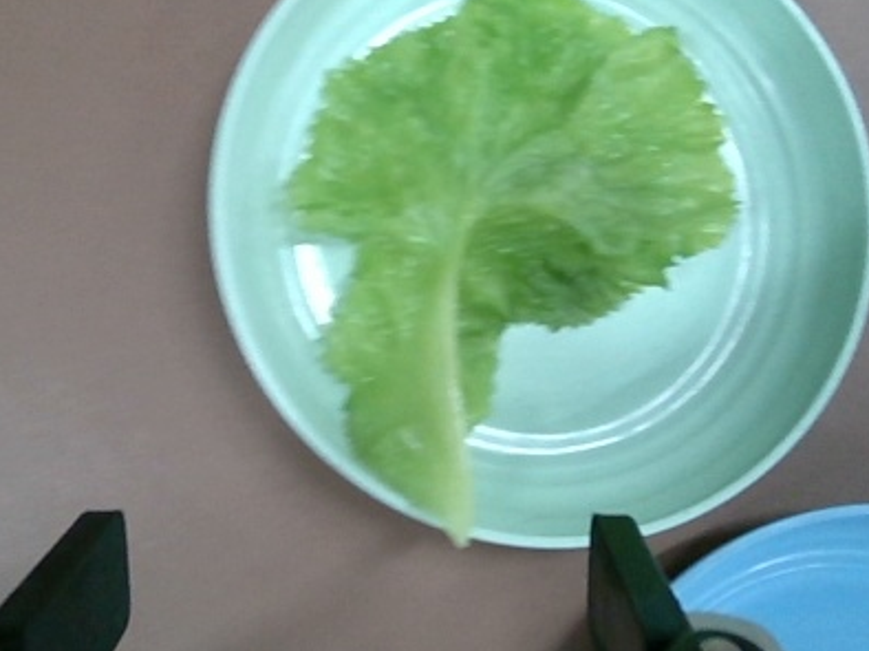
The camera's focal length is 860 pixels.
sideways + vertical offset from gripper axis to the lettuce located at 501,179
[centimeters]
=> right: 3.7 centimeters and up: 7.4 centimeters
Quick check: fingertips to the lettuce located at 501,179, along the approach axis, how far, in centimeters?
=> ~9.5 centimeters
